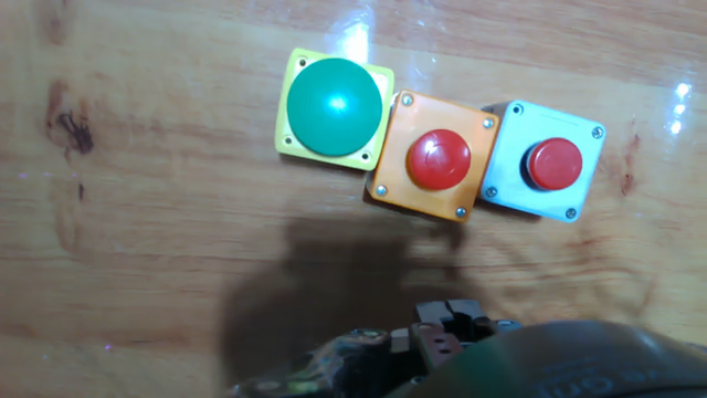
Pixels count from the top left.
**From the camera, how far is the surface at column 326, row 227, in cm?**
Maybe 41.4 cm.

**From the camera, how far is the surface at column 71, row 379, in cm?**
Maybe 41.9 cm.

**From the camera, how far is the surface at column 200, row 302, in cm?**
Maybe 41.6 cm.

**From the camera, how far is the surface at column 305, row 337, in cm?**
Maybe 42.5 cm.

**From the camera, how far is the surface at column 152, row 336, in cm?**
Maybe 41.8 cm.

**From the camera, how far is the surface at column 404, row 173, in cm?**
Maybe 34.7 cm.

